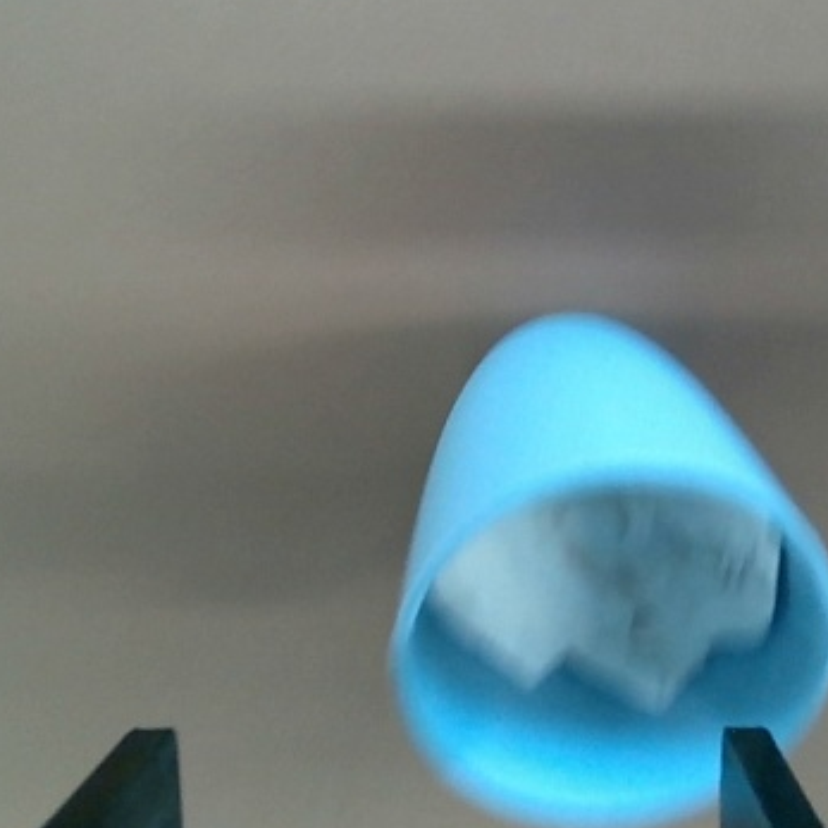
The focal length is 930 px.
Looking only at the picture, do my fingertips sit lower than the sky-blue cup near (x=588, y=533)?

Yes.

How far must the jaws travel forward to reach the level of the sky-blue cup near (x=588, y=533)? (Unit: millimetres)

27 mm or so.

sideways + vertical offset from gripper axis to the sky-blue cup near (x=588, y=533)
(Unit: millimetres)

Move the gripper 26 mm right and 33 mm up.

